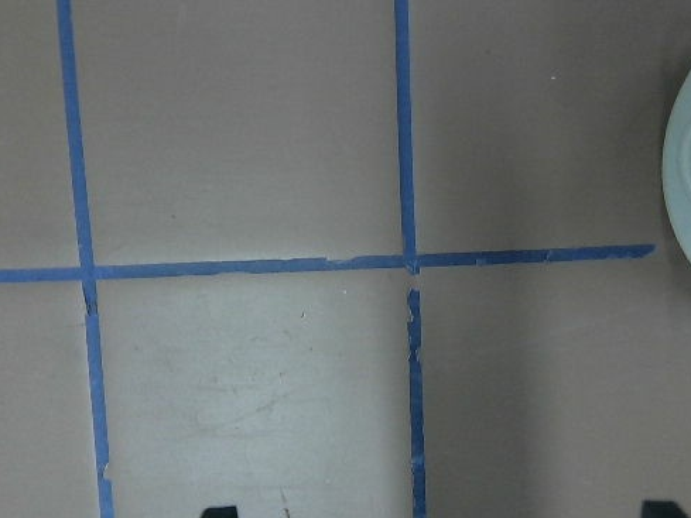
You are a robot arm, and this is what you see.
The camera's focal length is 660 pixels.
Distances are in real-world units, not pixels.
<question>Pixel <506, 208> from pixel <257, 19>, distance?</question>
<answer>231 millimeters</answer>
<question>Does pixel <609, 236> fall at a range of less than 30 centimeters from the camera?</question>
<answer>no</answer>
